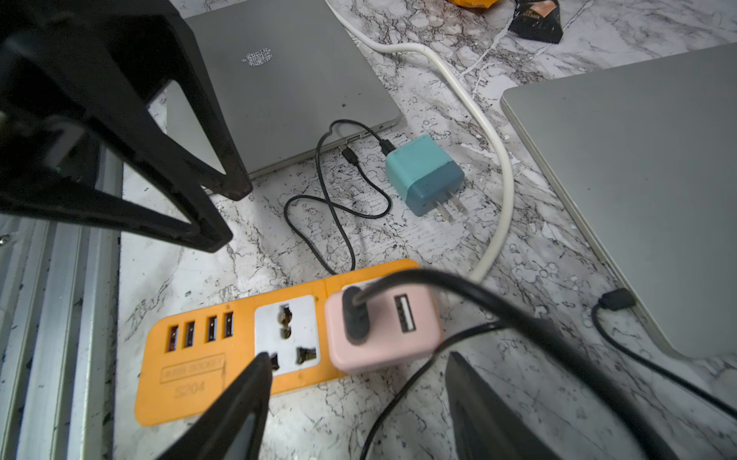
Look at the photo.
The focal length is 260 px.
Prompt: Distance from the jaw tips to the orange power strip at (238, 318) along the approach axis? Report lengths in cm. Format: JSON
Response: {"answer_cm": 4.4}

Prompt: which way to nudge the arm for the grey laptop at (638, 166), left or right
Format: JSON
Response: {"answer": "right"}

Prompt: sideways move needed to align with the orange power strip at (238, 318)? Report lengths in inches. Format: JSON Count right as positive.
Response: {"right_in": -2.7}

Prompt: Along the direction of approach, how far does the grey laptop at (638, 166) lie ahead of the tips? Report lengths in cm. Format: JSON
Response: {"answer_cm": 12.8}

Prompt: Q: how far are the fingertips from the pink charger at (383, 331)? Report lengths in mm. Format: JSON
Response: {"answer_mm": 17}

